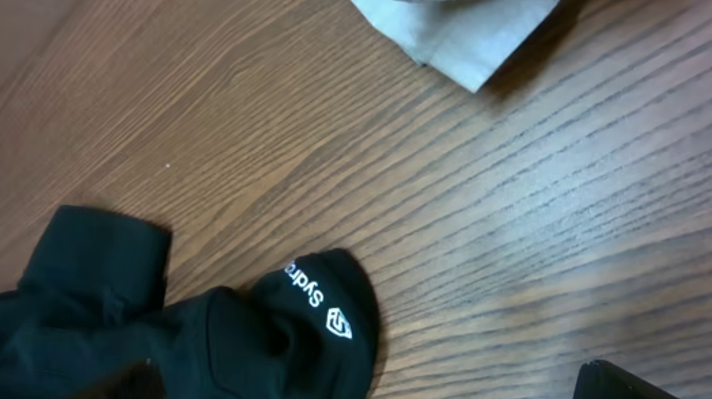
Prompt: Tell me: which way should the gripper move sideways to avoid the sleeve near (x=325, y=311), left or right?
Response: Right.

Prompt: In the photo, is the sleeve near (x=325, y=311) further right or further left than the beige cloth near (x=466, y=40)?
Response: Left.

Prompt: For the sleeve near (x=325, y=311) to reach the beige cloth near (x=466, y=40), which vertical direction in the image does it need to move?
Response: Up.

